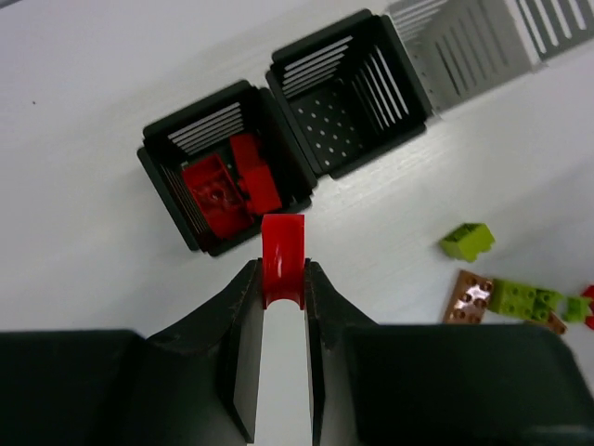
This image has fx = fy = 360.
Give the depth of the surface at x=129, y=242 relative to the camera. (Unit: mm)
310 mm

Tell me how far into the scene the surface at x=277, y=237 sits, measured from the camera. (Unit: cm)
13.6 cm

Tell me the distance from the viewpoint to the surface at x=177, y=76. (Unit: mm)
313 mm

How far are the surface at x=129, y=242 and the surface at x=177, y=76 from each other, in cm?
14.8 cm

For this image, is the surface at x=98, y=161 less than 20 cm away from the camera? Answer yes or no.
No

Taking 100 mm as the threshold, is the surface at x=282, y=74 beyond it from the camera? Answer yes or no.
Yes

